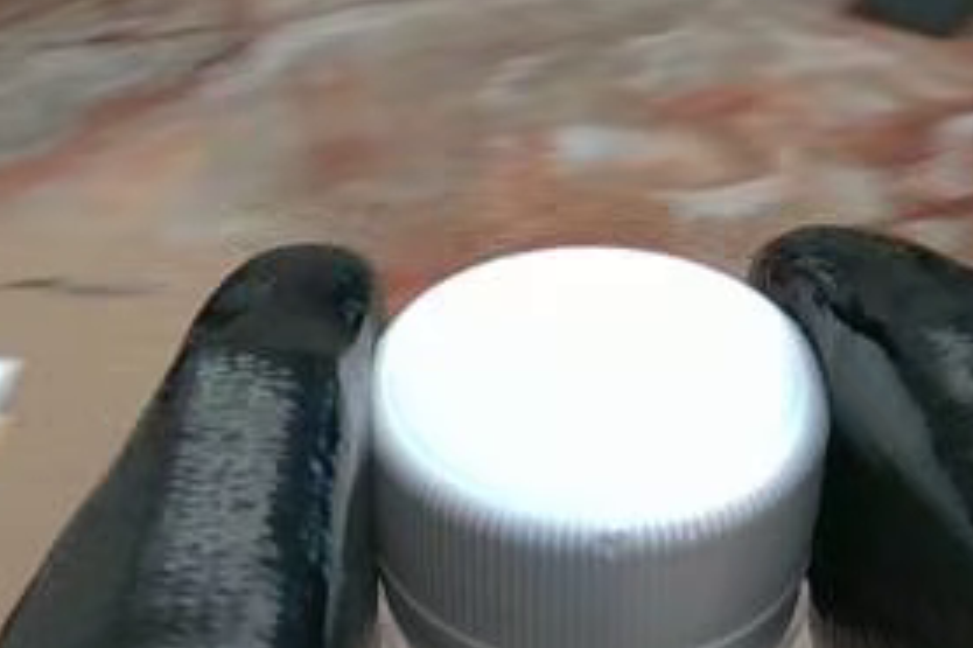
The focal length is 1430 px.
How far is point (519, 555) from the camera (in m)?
0.076
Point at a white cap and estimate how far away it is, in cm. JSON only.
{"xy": [596, 411], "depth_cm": 8.0}
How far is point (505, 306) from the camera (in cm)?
8.8
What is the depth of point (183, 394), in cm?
7.4
